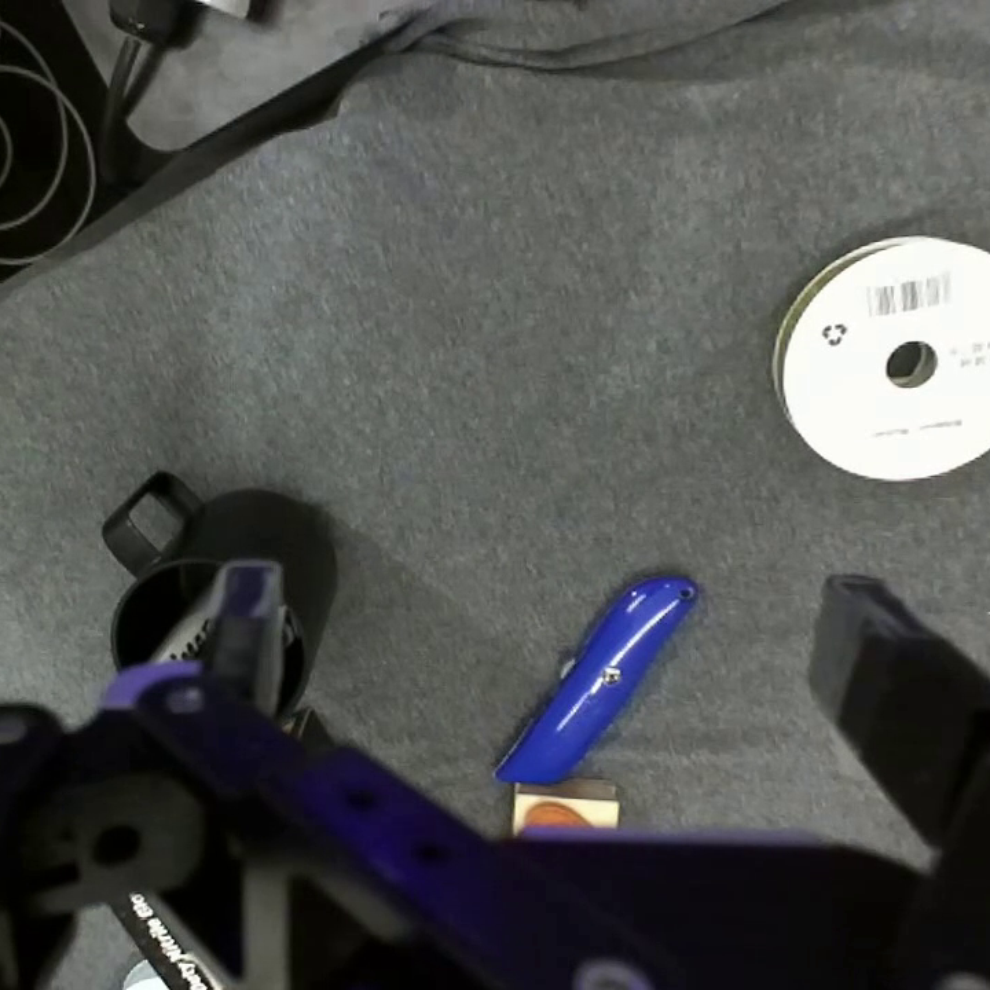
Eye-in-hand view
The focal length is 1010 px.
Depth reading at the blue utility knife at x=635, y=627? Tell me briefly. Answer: About 48.1 cm from the camera.
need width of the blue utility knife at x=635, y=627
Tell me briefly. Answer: Probably around 3.2 cm.
